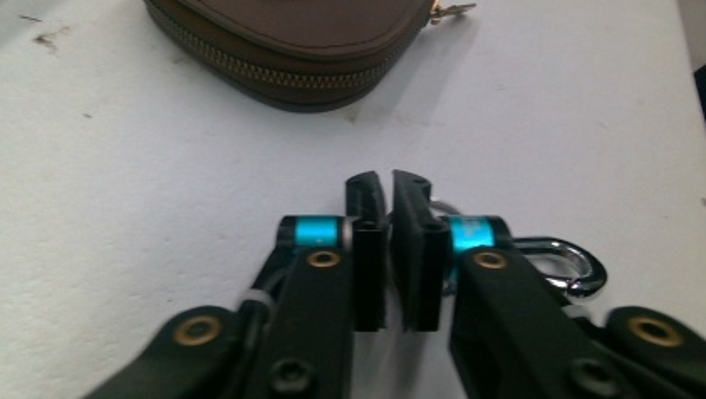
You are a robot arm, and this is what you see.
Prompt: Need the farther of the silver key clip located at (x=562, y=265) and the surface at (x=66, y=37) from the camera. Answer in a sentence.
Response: Of the silver key clip located at (x=562, y=265) and the surface at (x=66, y=37), the more distant from the viewpoint is the surface at (x=66, y=37).

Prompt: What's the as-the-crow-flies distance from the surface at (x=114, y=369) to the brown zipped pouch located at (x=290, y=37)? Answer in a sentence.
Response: The estimated distance from the brown zipped pouch located at (x=290, y=37) to the surface at (x=114, y=369) is 10.3 cm.

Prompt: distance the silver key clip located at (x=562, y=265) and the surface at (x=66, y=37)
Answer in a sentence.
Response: From the silver key clip located at (x=562, y=265) to the surface at (x=66, y=37) it is 19.0 cm.

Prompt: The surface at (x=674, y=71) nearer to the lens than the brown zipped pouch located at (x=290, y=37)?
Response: No.

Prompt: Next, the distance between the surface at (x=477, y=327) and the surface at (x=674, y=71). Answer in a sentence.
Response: The segment joining the surface at (x=477, y=327) and the surface at (x=674, y=71) has a length of 18.8 cm.

